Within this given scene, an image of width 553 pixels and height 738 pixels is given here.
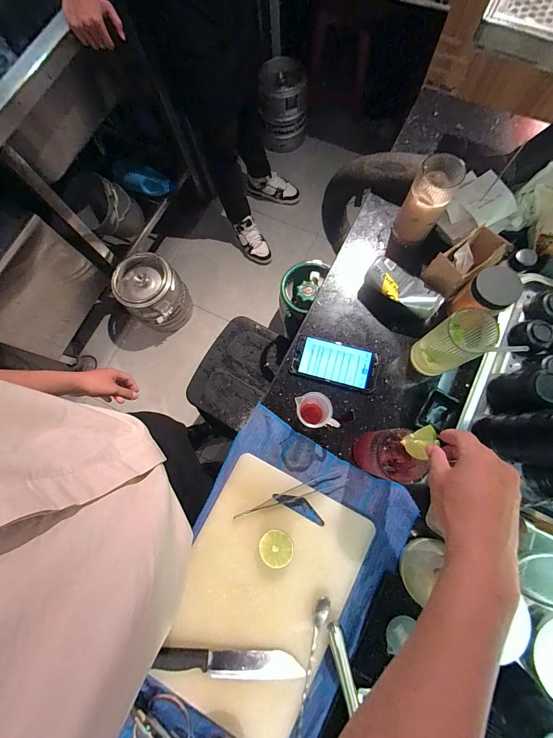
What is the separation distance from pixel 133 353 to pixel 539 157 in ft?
4.60

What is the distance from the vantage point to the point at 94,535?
0.26 metres

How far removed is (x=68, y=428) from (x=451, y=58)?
4.750 ft

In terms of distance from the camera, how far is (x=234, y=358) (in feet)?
3.06

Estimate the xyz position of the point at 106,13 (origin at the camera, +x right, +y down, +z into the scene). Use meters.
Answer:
(-0.391, -0.819, 0.706)

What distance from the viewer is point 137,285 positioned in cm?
119.6

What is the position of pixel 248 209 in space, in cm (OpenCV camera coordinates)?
(-13.5, -77.8, 149.6)

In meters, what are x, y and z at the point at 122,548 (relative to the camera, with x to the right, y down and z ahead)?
(-0.135, 0.157, 0.268)

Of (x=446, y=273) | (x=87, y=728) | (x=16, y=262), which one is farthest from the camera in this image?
(x=16, y=262)

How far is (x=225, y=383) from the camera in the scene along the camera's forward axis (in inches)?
35.86

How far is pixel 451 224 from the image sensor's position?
548mm

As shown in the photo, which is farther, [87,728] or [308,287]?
[308,287]

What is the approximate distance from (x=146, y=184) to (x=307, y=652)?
4.974ft

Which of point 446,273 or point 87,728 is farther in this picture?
point 446,273

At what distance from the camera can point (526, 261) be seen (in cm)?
46.7

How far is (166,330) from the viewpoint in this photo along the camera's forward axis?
1.36m

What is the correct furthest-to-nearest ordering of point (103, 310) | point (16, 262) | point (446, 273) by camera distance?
point (103, 310), point (16, 262), point (446, 273)

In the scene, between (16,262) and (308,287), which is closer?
(308,287)

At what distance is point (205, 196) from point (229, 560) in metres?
1.52

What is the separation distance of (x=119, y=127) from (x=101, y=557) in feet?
5.25

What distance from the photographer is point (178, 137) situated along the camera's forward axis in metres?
1.30

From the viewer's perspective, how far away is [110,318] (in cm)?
137.8

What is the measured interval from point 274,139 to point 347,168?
1016 mm
